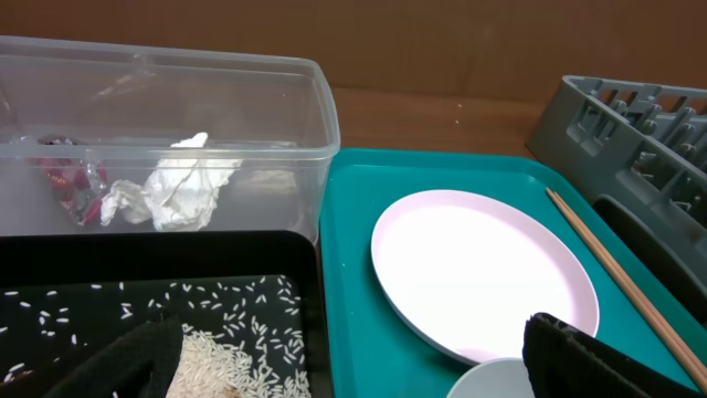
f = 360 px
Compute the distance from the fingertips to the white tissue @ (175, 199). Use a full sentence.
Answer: The straight-line distance between the gripper tips and the white tissue @ (175, 199) is 0.210 meters.
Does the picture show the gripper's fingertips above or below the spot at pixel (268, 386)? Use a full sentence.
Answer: The gripper's fingertips appear above the spot at pixel (268, 386) in the picture.
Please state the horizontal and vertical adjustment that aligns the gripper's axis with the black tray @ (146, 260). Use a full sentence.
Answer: To center the black tray @ (146, 260) on the tool axis, the gripper moves 0.149 meters to the left and 0.079 meters down.
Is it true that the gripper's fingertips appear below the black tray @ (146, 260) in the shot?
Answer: Yes.
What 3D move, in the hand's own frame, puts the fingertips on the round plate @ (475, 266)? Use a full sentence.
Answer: In the gripper's own frame, the offset from the fingertips to the round plate @ (475, 266) is 0.108 meters to the right, 0.123 meters down and 0.192 meters forward.
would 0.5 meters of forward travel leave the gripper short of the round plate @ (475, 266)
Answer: no
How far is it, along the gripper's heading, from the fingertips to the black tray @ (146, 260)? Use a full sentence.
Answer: For the fingertips to be even with the black tray @ (146, 260), the arm must advance 0.139 meters.
